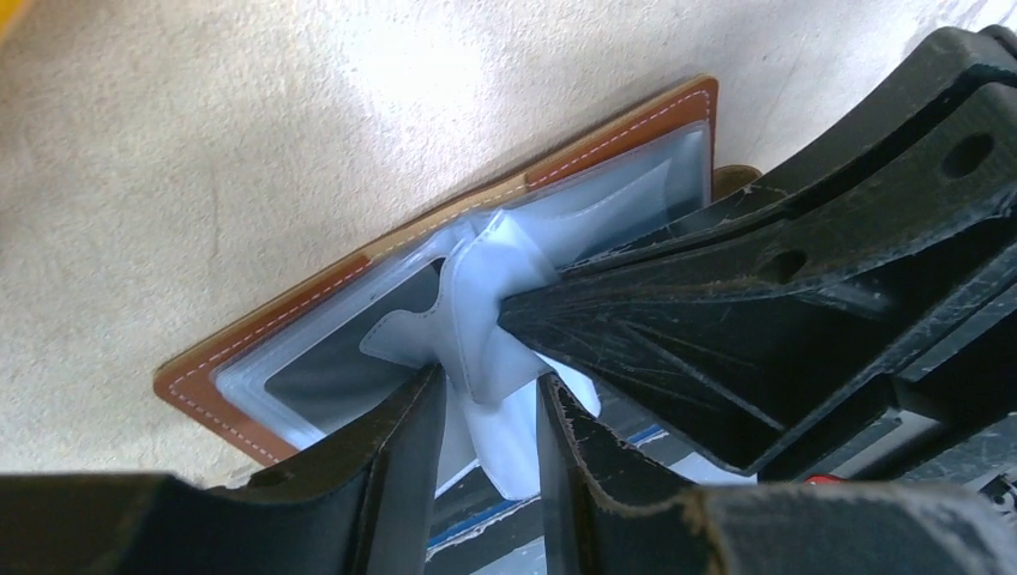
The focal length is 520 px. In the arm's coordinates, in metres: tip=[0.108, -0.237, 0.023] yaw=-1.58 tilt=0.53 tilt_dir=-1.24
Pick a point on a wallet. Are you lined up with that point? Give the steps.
Wallet: pixel (393, 312)
Spot straight below the gripper: (474, 355)
Offset right in the picture ≈ -0.020 m
Offset up in the picture ≈ 0.021 m
Picture right, in the arm's axes = (cos(yaw), sin(yaw)) = (cos(-1.58), sin(-1.58)) = (-0.009, -1.000)
Picture up, in the arm's axes = (-sin(yaw), cos(yaw)) = (1.000, -0.009)
Move = offset right * picture right + offset up * picture up = -0.020 * (-0.009, -1.000) + 0.021 * (1.000, -0.009) = (0.021, 0.020) m
New position = tip + move = (0.108, -0.237) + (0.021, 0.020) = (0.129, -0.217) m
Distance to move = sqrt(0.021^2 + 0.020^2) = 0.029 m
Lined up (within 0.02 m)? 0.029 >= 0.02, so no
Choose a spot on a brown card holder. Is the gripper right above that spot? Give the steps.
Brown card holder: pixel (682, 107)
Spot straight below the gripper: (474, 355)
Offset right in the picture ≈ 0.067 m
Offset up in the picture ≈ 0.063 m
Picture right, in the arm's axes = (cos(yaw), sin(yaw)) = (cos(-1.58), sin(-1.58)) = (-0.009, -1.000)
Picture up, in the arm's axes = (-sin(yaw), cos(yaw)) = (1.000, -0.009)
Move = offset right * picture right + offset up * picture up = 0.067 * (-0.009, -1.000) + 0.063 * (1.000, -0.009) = (0.062, -0.068) m
New position = tip + move = (0.108, -0.237) + (0.062, -0.068) = (0.170, -0.305) m
Distance to move = sqrt(0.062^2 + (-0.068)^2) = 0.092 m
Lined up (within 0.02 m)? 0.092 >= 0.02, so no
